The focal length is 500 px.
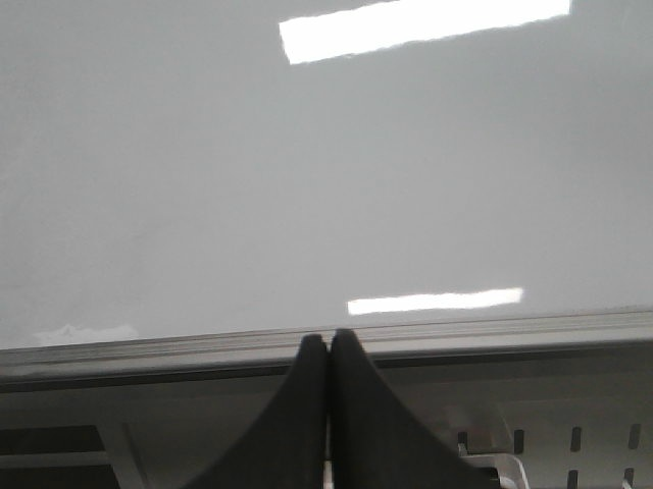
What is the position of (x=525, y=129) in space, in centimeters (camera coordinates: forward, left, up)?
(30.0, -11.6, 6.2)

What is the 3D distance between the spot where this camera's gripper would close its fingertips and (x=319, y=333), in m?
0.185

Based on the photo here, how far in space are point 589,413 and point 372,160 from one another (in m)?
0.233

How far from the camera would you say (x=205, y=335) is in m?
0.309

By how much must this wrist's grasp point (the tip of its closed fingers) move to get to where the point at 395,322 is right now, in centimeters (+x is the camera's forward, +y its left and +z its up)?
(17.9, -3.8, -2.1)

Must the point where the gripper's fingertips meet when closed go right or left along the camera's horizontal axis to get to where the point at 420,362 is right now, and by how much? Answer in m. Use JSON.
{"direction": "right", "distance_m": 0.052}

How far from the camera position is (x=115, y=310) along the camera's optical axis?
1.047ft

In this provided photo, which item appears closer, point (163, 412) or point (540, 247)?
point (540, 247)

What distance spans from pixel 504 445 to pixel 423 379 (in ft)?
0.378

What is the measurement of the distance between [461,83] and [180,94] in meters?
0.184

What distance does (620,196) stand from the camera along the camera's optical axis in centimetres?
28.8

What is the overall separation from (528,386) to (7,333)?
347 mm

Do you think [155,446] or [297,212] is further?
[155,446]

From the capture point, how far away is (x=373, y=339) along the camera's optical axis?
296 millimetres

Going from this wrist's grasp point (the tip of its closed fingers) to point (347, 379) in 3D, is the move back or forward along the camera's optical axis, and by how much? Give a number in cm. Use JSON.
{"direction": "back", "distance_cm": 2.7}

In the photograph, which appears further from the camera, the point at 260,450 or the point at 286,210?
the point at 286,210

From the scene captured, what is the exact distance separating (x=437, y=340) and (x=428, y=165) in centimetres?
10.5

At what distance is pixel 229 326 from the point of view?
30.8 centimetres

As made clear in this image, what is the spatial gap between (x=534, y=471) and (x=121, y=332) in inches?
12.27

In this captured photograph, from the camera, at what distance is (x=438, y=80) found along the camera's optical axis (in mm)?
311

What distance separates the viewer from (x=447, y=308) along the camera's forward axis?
29.3cm

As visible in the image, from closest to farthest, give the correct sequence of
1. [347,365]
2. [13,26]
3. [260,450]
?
[260,450], [347,365], [13,26]

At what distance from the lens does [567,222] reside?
0.290 m

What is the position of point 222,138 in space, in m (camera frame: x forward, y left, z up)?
(0.327, 0.070, 0.063)

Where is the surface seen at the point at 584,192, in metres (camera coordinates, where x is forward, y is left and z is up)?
(0.291, -0.146, 0.024)

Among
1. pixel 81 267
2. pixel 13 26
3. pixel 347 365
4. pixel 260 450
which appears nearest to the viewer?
pixel 260 450

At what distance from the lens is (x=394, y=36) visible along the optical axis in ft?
1.044
